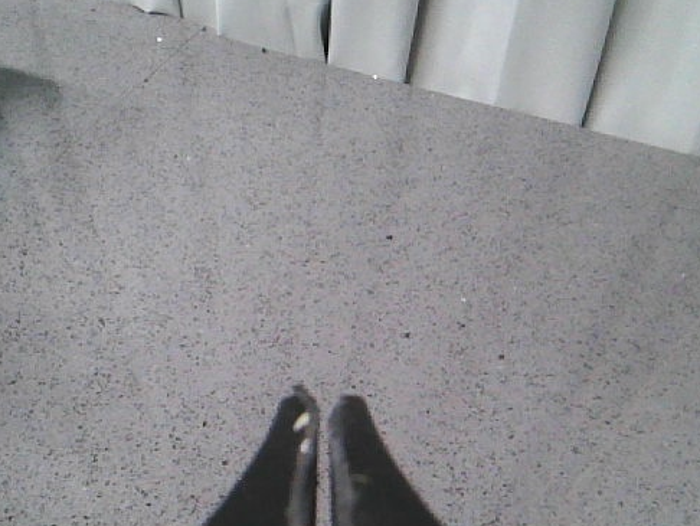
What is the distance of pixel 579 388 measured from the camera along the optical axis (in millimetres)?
442

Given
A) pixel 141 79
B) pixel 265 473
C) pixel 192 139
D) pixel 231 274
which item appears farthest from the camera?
pixel 141 79

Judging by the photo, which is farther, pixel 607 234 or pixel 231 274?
pixel 607 234

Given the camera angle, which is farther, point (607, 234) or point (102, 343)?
point (607, 234)

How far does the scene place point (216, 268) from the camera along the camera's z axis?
483mm

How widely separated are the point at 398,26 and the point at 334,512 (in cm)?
60.6

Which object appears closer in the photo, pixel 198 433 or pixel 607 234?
pixel 198 433

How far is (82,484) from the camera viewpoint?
366mm

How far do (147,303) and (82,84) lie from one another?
0.274 metres

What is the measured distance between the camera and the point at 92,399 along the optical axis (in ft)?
1.319

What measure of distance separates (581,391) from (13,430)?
33.1 centimetres

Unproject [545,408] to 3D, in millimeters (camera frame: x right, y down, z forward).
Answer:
(116, 87, 428)

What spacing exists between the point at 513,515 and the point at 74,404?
0.249 meters

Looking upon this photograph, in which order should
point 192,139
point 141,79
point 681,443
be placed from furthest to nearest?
point 141,79, point 192,139, point 681,443

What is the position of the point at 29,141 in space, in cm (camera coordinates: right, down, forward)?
(-25.9, -9.8, 56.2)

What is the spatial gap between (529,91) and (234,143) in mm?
269

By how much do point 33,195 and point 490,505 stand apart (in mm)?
383

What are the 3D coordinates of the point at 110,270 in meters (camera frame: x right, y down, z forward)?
(-0.163, 0.005, 0.473)

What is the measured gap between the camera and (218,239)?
50.3 cm

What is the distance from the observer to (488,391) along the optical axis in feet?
1.423

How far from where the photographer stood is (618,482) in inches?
15.72

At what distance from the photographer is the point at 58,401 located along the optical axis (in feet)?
1.309

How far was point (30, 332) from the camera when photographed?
431 mm
